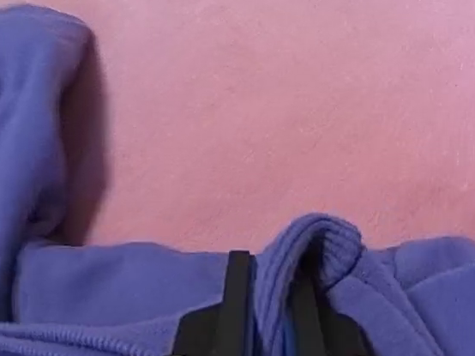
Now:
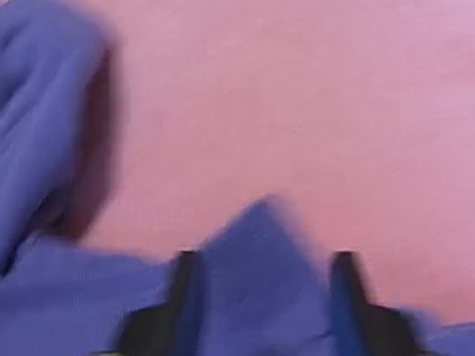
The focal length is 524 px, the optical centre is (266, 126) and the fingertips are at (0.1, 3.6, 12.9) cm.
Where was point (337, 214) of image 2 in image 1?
[344, 152]
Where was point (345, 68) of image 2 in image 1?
out of view
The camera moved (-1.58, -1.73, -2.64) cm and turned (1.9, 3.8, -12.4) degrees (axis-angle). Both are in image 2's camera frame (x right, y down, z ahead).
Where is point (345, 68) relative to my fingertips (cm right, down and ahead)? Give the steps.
In image 1: out of view, so can't triangulate
Estimated depth ≈ 27.4 cm
Right of the camera = (x − centre x) × depth ÷ focal length = (345 − 266) × 27.4 ÷ 524 = 4.1 cm
Down from the camera = (y − centre y) × depth ÷ focal length = (68 − 126) × 27.4 ÷ 524 = -3.0 cm
From the fingertips = (right, down, depth) − fingertips = (4.1, -3.0, 27.4) − (0.1, 3.6, 12.9) = (4.0, -6.6, 14.5) cm
Is that point where the fingertips would close? no
